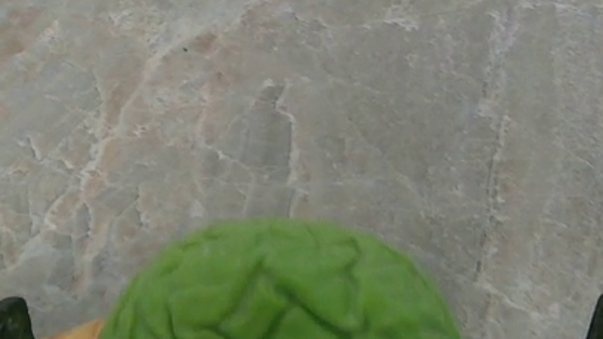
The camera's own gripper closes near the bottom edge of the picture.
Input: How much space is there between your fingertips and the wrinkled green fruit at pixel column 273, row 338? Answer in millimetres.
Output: ~11 millimetres
